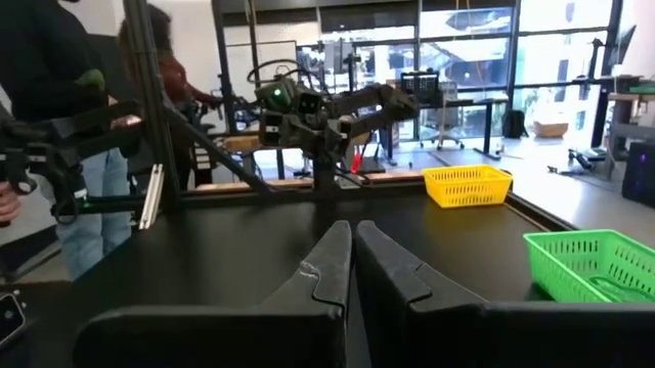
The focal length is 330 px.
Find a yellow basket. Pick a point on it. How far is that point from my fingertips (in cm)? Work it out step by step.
Where the fingertips would meet: pixel (359, 241), depth ≈ 10.9 cm
Yellow basket: pixel (463, 185), depth ≈ 67.6 cm
Ahead = object depth - fingertip depth = 67.6 - 10.9 = 56.7 cm
Right of the fingertips ≈ 26.8 cm
Down from the fingertips ≈ -1.7 cm
Total distance = √(ahead² + right² + down²) = √(56.7² + 26.8² + (-1.7)²) = 62.7 cm
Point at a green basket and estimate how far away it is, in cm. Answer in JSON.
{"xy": [592, 266], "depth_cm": 41.3}
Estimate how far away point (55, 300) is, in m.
0.443
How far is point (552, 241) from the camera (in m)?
0.411
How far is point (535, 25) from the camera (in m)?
3.499
